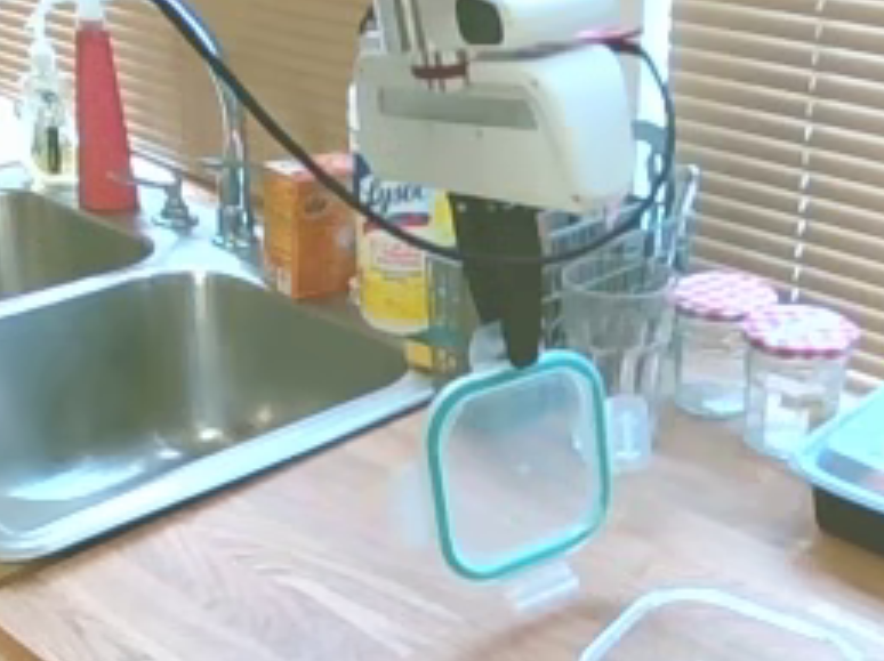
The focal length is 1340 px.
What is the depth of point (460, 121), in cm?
68.6
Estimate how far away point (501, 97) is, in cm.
65.5
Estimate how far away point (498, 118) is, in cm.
66.0
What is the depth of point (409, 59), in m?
0.701
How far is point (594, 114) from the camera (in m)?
0.618
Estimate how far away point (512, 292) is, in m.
0.724
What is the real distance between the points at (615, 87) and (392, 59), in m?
0.150
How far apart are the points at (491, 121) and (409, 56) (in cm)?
7.1
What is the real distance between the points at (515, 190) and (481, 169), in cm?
2.7
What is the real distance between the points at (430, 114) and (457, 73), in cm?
5.0
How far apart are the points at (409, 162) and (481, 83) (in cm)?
9.2
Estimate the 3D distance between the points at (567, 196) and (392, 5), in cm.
12.7
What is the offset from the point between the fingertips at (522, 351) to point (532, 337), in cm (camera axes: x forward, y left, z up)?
-1.0, -0.6, 0.7
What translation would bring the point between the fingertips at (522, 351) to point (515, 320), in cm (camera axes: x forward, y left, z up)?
-2.4, 0.4, 1.4
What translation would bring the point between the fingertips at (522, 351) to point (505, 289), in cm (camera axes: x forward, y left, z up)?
-3.1, 1.0, 3.0
